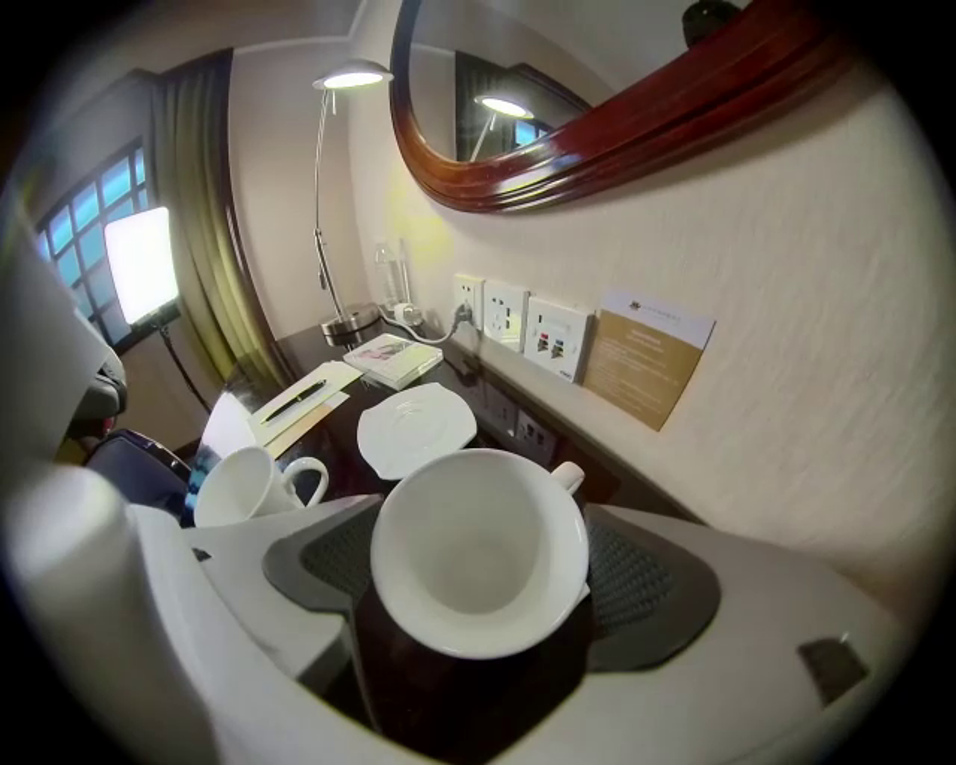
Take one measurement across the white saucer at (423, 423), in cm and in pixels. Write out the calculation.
Actual span ≈ 14.3 cm
Edges: (362, 455), (464, 402)
Span in pixels = √((464 - 362)² + (455 - 402)²) = 115 px
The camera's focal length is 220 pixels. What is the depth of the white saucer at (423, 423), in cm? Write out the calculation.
Distance = focal length · actual span / span in pixels = 220 · 14.3 / 115 = 27.4 cm
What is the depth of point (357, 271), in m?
1.078
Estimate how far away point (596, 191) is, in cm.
15.0
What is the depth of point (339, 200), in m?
0.827
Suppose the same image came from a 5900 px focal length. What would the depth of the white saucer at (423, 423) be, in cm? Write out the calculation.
Distance = focal length · actual span / span in pixels = 5900 · 14.3 / 115 = 733.7 cm
